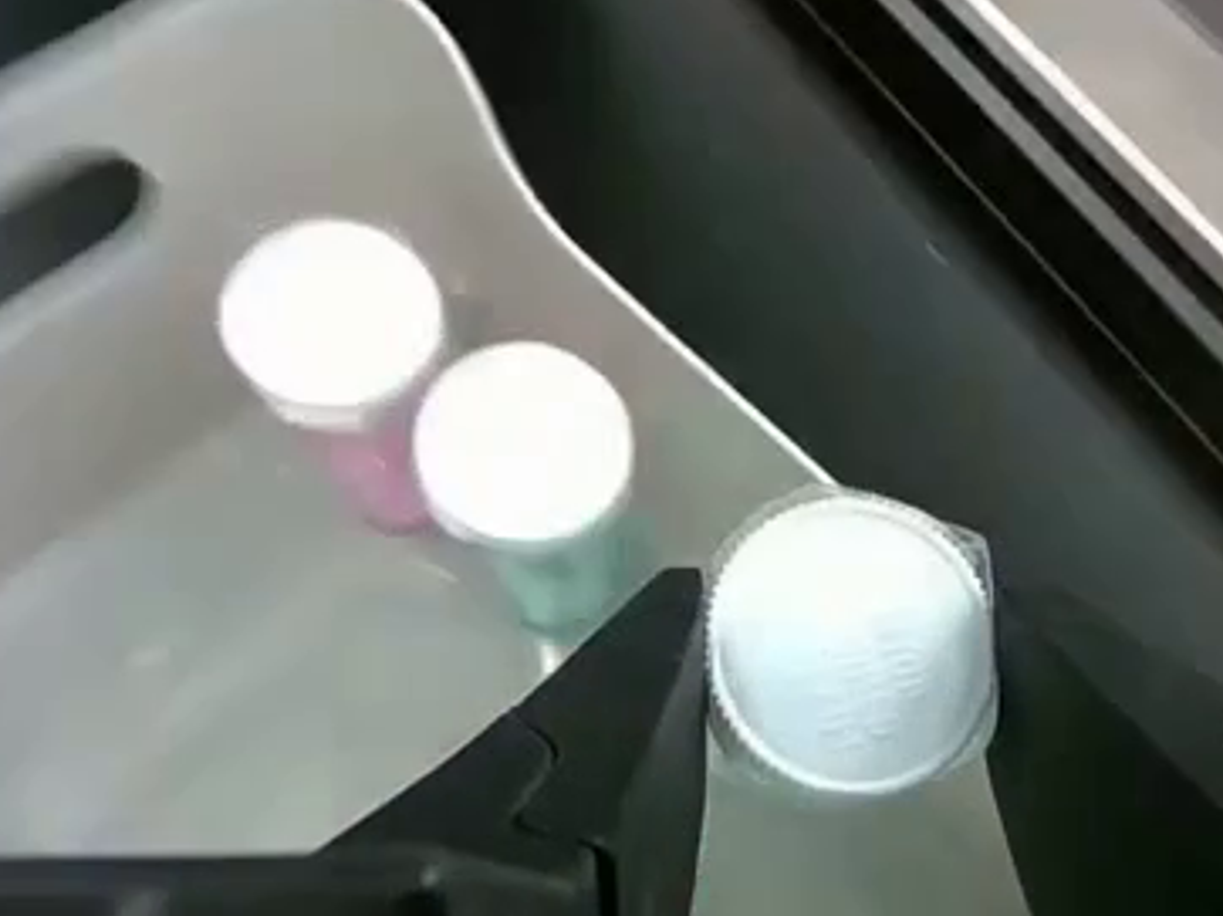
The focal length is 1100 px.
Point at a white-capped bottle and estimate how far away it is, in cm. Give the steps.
Position in the image: (849, 640)
Endpoints: (851, 491), (851, 792)
Size in the image = 792 - 491 = 301 px
Real size ≈ 2.5 cm
Depth = focal length · real size / size in the image = 1100 · 2.5 / 301 = 9.1 cm
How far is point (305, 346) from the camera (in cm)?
14.3
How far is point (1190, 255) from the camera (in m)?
0.23
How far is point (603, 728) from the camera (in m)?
0.07
